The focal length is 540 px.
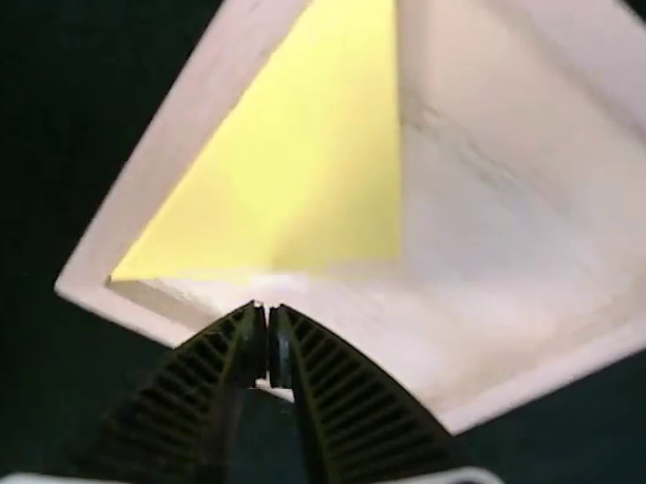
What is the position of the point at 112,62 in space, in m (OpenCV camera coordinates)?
(-0.038, -0.033, 0.097)

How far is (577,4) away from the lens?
0.273 feet

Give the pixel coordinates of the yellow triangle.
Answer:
[309, 173]

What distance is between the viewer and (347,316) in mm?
141

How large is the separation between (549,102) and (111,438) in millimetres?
95

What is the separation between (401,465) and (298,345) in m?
0.036

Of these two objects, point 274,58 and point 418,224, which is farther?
point 418,224

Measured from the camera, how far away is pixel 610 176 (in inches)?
4.33

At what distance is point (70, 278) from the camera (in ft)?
0.424

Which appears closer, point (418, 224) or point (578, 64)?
point (578, 64)

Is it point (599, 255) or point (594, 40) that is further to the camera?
point (599, 255)

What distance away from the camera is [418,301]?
0.136 meters

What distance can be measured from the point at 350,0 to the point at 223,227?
5.3 cm

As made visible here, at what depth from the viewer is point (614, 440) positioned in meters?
0.184

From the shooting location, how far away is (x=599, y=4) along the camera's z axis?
0.272ft

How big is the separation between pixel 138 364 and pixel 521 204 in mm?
114

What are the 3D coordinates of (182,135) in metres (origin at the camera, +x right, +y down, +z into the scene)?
(-0.027, -0.020, 0.102)

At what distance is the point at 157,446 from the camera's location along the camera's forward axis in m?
0.085
